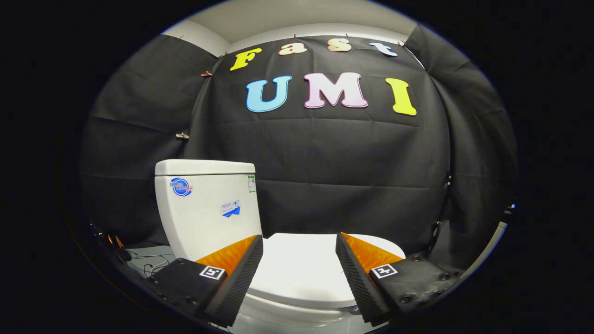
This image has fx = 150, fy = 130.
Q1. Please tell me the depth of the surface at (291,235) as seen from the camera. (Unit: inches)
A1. About 16.7 inches.

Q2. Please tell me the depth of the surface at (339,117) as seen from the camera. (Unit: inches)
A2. About 29.6 inches.

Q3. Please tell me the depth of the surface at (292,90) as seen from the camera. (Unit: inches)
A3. About 31.7 inches.

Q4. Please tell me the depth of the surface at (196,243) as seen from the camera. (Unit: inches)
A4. About 8.9 inches.

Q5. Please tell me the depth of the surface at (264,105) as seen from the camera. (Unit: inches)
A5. About 32.9 inches.

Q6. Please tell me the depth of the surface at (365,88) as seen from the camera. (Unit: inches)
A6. About 28.4 inches.

